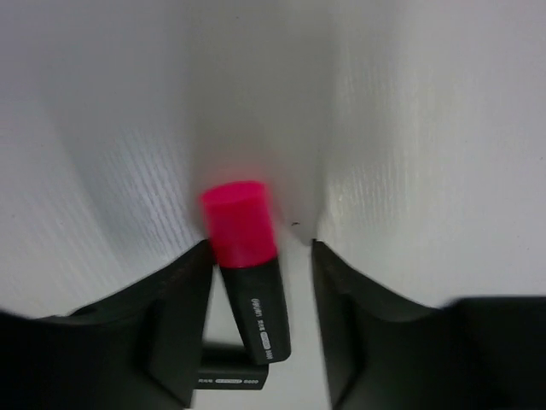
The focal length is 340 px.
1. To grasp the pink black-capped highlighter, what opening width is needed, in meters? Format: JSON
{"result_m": 0.025}
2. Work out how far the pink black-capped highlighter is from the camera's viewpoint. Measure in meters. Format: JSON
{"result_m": 0.128}
